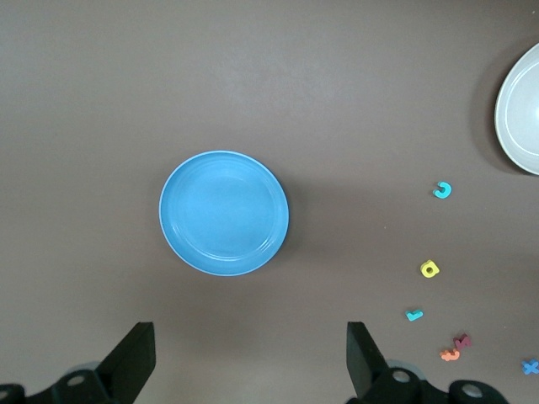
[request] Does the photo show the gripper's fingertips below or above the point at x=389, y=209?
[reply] below
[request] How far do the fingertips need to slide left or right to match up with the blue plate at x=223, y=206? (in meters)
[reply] left by 0.067 m
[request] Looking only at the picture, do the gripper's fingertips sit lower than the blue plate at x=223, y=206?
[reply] yes
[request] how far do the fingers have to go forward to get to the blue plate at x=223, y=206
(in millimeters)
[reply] 353 mm
